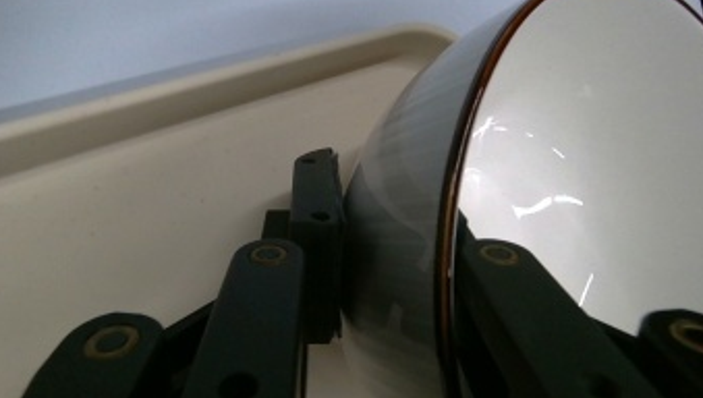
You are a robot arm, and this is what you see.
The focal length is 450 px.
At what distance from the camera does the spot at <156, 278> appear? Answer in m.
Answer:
0.098
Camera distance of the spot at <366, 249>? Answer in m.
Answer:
0.081
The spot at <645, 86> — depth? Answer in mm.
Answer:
121
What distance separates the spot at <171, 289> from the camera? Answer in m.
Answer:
0.099
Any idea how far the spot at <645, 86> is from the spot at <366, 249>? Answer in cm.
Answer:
9.4
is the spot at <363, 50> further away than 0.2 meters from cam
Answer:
no
